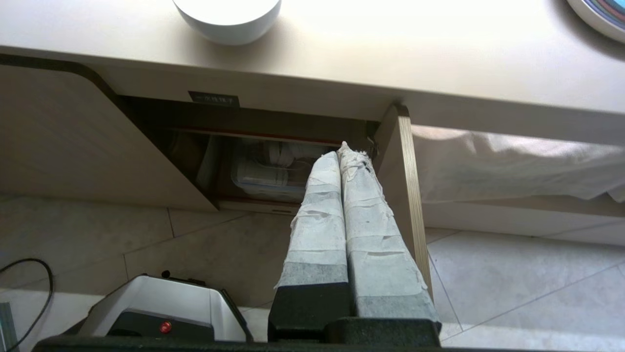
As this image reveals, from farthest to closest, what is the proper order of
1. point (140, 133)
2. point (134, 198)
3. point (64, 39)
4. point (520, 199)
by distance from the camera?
point (134, 198), point (520, 199), point (140, 133), point (64, 39)

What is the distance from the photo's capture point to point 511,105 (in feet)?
1.25

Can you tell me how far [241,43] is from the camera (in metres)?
0.34

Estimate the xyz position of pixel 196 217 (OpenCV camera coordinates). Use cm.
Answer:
(-46.4, 15.4, 124.7)

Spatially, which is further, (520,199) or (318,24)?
(520,199)

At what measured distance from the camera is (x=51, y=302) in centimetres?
113.1

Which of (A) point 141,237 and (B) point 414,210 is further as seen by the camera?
(A) point 141,237

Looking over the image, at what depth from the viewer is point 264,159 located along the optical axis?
1.04 meters

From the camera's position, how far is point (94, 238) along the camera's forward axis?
1.20 m

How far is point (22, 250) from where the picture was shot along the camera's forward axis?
1.17 metres

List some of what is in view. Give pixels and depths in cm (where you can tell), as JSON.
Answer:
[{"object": "open door", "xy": [405, 195], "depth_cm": 38.5}, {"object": "clear bin", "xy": [268, 171]}]

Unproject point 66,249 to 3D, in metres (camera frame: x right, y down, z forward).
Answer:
(-0.928, 0.265, 1.184)

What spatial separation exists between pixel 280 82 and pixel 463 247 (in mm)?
1183

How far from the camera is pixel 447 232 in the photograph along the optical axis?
129.1 cm

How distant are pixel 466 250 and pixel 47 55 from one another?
137.2cm

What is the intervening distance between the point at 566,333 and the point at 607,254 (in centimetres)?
37.6

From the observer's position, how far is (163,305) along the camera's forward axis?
91.3 cm

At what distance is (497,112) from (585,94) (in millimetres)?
103
